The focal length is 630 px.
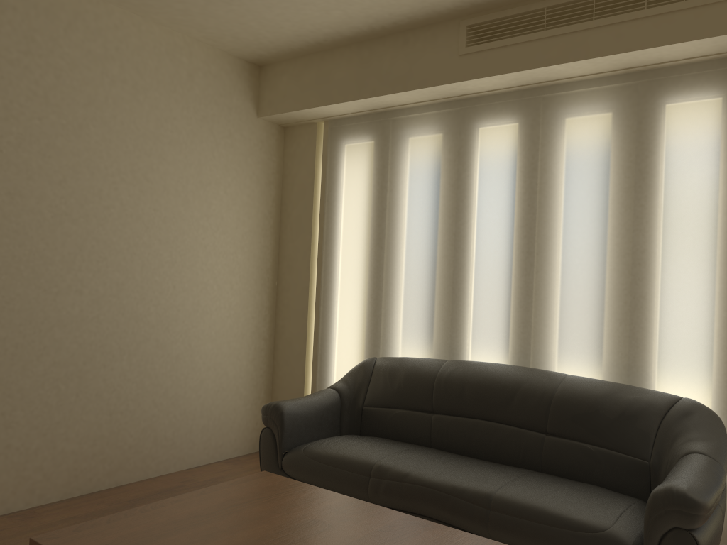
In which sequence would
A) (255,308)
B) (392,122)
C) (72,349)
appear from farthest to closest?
(255,308), (392,122), (72,349)

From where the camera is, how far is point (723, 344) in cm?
316

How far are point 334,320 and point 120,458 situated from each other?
1.71 meters

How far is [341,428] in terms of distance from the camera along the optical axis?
3938mm

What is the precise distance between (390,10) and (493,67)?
71cm

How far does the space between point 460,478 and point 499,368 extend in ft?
2.67

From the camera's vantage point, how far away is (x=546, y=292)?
146 inches

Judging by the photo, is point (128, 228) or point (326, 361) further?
point (326, 361)

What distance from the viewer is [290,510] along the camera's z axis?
238 cm

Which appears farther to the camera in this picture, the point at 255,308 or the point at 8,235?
the point at 255,308

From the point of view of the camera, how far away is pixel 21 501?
3.52 m

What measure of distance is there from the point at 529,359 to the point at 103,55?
317cm

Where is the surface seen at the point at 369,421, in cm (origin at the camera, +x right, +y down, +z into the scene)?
(4, 92, 390)

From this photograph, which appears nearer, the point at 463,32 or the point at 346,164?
the point at 463,32

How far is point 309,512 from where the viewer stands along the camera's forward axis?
7.78 feet

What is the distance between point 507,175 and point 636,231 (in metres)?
0.84

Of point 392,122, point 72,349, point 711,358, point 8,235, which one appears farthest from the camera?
point 392,122

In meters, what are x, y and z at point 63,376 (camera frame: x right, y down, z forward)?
(-1.76, 0.61, 3.69)

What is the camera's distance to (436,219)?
4191 millimetres

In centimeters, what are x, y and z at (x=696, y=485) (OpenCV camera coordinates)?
(127, 81, 240)

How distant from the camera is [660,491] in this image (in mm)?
2376

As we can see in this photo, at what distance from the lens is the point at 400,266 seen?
4347mm

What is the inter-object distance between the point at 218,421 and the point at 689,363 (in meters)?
3.14
